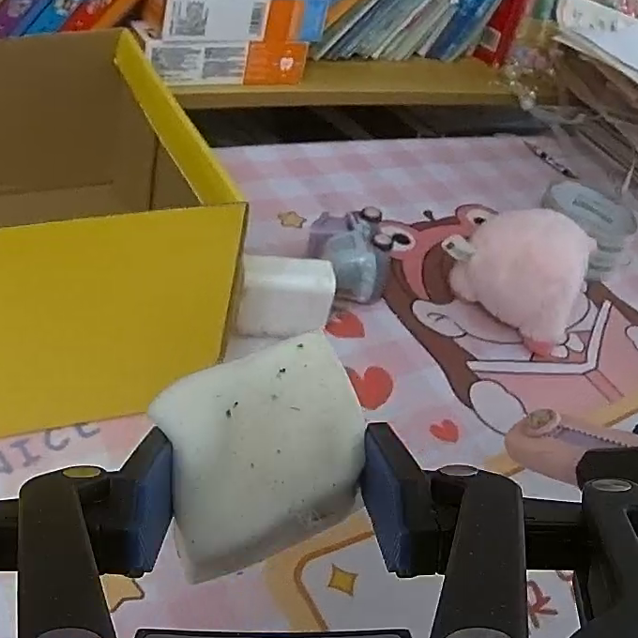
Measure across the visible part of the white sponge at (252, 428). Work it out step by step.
Physical size: about 4.4 cm
Endpoints: (228, 361), (294, 545)
Size in pixels = sqrt((294 - 228)^2 + (545 - 361)^2) = 195 px
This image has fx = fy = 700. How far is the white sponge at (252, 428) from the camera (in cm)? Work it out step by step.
Depth = focal length * physical size / size in pixels = 700 * 4.4 / 195 = 15.8 cm
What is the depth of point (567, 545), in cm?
9.0
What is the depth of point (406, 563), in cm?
10.1
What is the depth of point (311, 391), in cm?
15.6
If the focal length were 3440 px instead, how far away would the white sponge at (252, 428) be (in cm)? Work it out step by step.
Depth = focal length * physical size / size in pixels = 3440 * 4.4 / 195 = 77.6 cm
